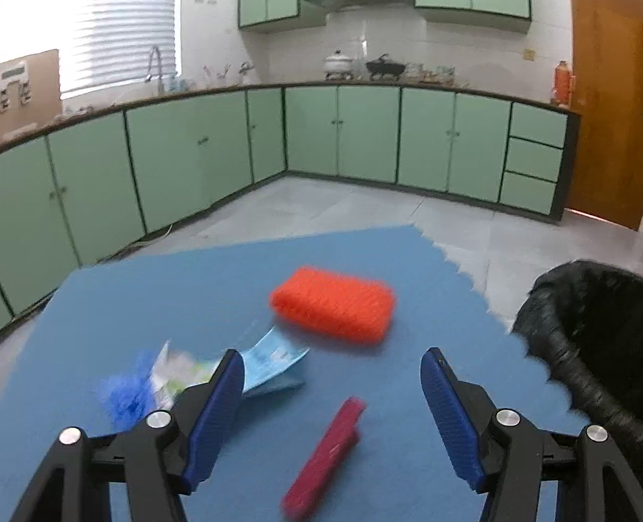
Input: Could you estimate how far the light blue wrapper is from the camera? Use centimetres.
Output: 24.2
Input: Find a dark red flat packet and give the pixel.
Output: 327,458
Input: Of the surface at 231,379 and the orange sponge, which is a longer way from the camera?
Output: orange sponge
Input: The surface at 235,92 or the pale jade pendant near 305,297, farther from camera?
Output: not visible
